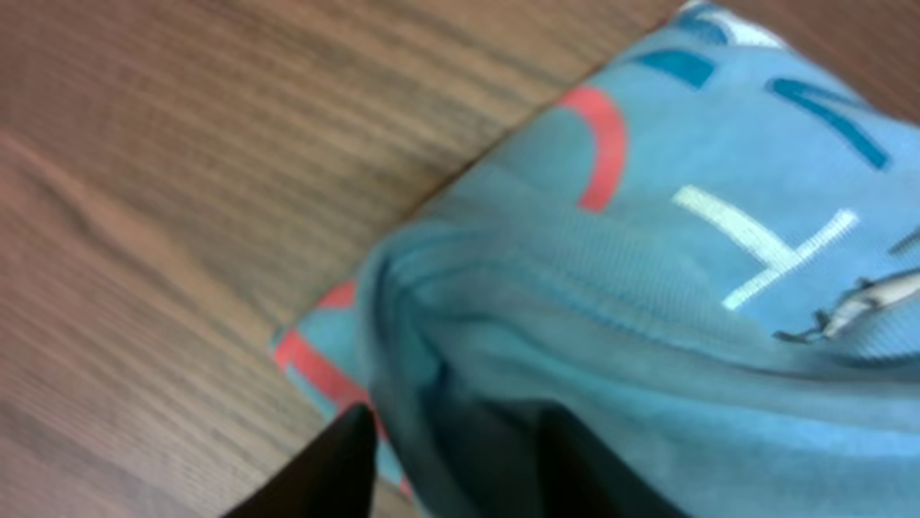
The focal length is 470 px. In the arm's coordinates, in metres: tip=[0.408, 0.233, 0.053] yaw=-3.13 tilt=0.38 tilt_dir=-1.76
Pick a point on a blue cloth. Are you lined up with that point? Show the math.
Blue cloth: pixel (679, 216)
Where the gripper would land: (450, 402)
Gap right in the picture ≈ 0.056 m
Gap up in the picture ≈ 0.044 m
Picture right, in the arm's axes = (cos(yaw), sin(yaw)) = (cos(-3.13), sin(-3.13)) = (-1.000, -0.012)
Picture up, in the arm's axes = (-sin(yaw), cos(yaw)) = (0.012, -1.000)
Move = gap right * picture right + gap up * picture up = 0.056 * (-1.000, -0.012) + 0.044 * (0.012, -1.000) = (-0.055, -0.045) m
New position = tip + move = (0.408, 0.233) + (-0.055, -0.045) = (0.353, 0.188) m
Length of the move = sqrt((-0.055)^2 + (-0.045)^2) = 0.071 m
Lined up (within 0.02 m)? 0.071 >= 0.02, so no
